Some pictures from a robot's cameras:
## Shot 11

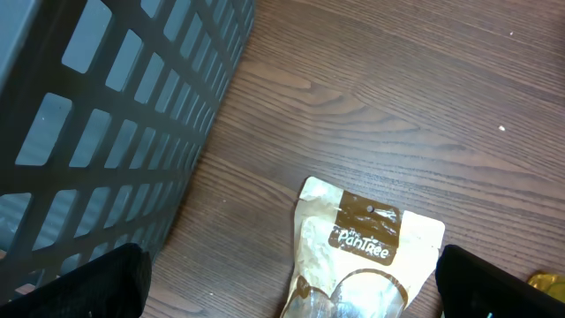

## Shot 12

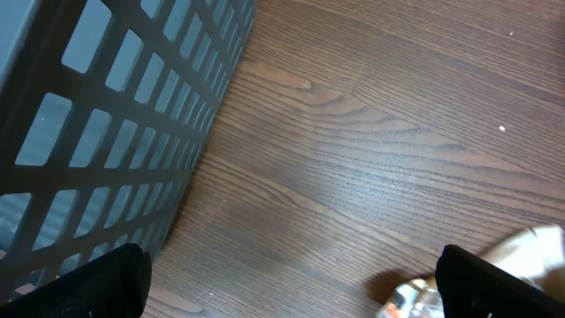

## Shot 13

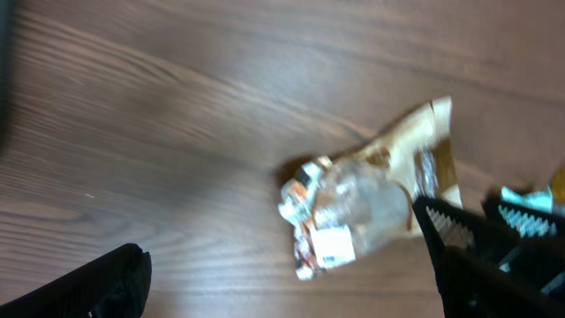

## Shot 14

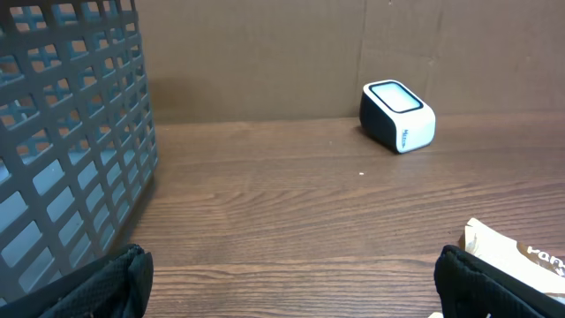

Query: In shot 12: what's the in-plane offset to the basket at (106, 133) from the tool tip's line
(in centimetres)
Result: 8.2 cm to the left, 2.5 cm up
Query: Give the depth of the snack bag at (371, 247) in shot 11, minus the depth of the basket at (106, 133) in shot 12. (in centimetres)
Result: 16.7 cm
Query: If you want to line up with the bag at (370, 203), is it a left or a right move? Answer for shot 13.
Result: right
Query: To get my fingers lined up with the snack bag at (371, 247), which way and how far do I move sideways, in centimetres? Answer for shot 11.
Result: 9.2 cm to the right
